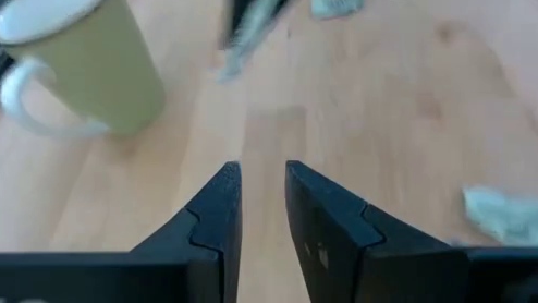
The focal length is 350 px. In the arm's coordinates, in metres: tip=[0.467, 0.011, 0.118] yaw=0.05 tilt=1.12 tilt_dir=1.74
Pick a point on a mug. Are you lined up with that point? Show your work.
Mug: pixel (83, 47)
Where the gripper would land if it went straight down: (298, 291)
Error right in the image: about -0.116 m
Error up in the image: about 0.130 m
Image right, in the arm's axes = (cos(yaw), sin(yaw)) = (cos(0.05), sin(0.05)) = (0.999, 0.050)
Image up, in the arm's axes = (-sin(yaw), cos(yaw)) = (-0.050, 0.999)
Move = error right * image right + error up * image up = -0.116 * (0.999, 0.050) + 0.130 * (-0.050, 0.999) = (-0.122, 0.124) m
Target = tip + move = (0.467, 0.011) + (-0.122, 0.124) = (0.345, 0.135) m
Length of the move = sqrt((-0.122)^2 + 0.124^2) = 0.174 m
Lined up (within 0.02 m)? 0.174 >= 0.02, so no
